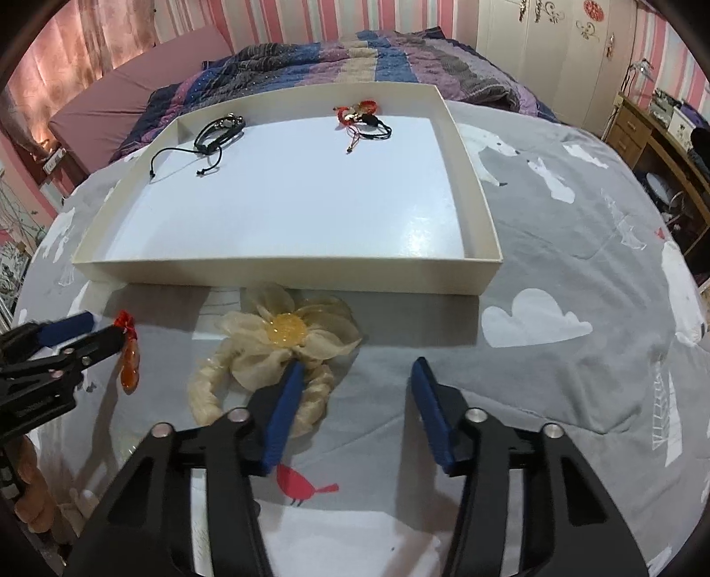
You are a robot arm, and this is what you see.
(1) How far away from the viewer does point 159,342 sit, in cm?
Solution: About 14.0 cm
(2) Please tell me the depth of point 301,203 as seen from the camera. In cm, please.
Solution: About 18.5 cm
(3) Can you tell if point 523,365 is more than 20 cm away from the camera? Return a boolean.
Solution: False
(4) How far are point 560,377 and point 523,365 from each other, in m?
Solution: About 0.027 m
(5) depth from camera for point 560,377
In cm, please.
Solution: About 11.5 cm
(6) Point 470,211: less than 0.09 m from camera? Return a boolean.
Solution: False
